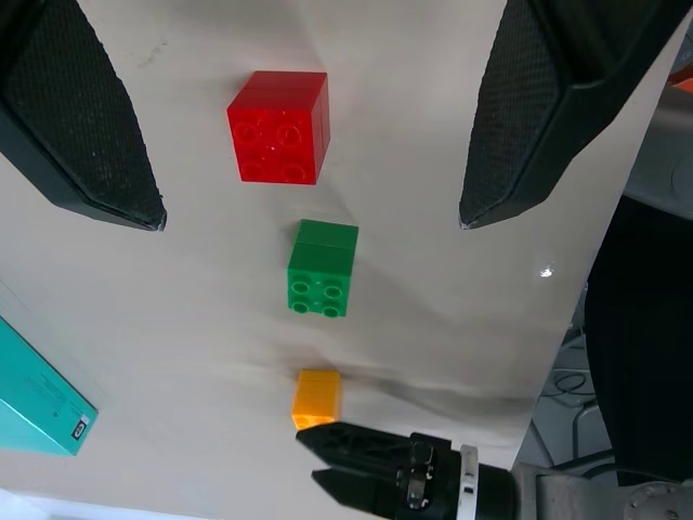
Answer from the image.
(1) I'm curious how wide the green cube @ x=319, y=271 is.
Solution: Probably around 30 millimeters.
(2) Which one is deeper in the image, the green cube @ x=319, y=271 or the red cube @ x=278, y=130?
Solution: My answer is the green cube.
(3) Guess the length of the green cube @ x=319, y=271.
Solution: 46 millimeters or so.
